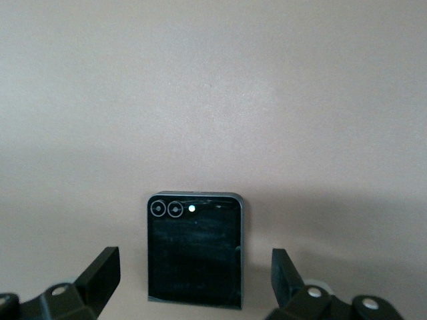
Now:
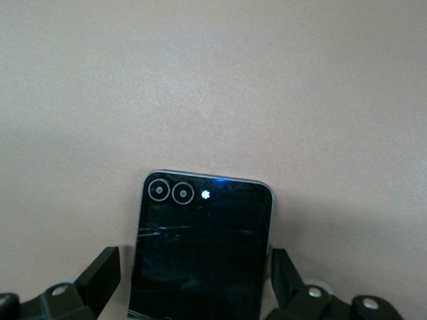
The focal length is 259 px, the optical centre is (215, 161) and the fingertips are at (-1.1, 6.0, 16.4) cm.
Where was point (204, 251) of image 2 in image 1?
[195, 250]
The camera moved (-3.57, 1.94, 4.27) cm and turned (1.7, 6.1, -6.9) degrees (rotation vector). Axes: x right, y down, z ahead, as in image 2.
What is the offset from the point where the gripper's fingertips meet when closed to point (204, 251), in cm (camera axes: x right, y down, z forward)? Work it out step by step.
In image 1: (195, 250)
Lens distortion: small
Without the rotation = (195, 250) rotated by (-1.7, -6.1, 6.9) degrees = (155, 255)
Parallax in x = 155 - 204 = -49 px
Pixels from centre = 155 - 215 = -60 px
Depth = (focal length · move right - pixels from centre · move ahead) / parallax = (259 · (-3.57) - (-60) · 4.27) / (-49) = (-924.63 - (-256.2)) / (-49) = -668.43 / (-49) = 13.6 cm
Right of the camera = (x - centre x) · depth / focal length = (204 - 215) · 13.6 / 259 = -0.6 cm
Down from the camera = (y - centre y) · depth / focal length = (251 - 161) · 13.6 / 259 = 4.7 cm
Offset = (right, down, depth) - fingertips = (-0.6, 4.7, 13.6) - (-1.1, 6.0, 16.4) = (0.5, -1.3, -2.8) cm
Between the fingers? maybe
